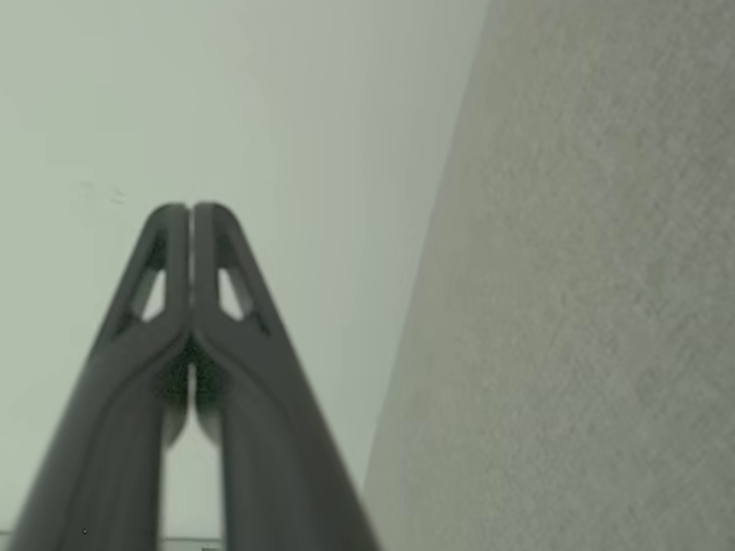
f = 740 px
**Question:** Pixel x=580, y=267 and pixel x=358, y=330: which one is nearer to the camera?
**Answer:** pixel x=580, y=267

**Question:** Tell me how far into the scene pixel x=5, y=321 sits, measured from the camera.
**Answer:** 28.7 inches

**Question:** Roughly how far is pixel x=358, y=330 from pixel x=300, y=271 in the actual scene?
**Answer:** 4.2 inches

**Question:** From where this photo was taken, how far away is pixel x=650, y=39?
**Answer:** 9.9 inches

**Question:** Guess how far pixel x=300, y=271 is from the lens.
**Answer:** 30.7 inches

**Question:** From this vantage point, how far off is pixel x=566, y=63?
**Answer:** 12.1 inches

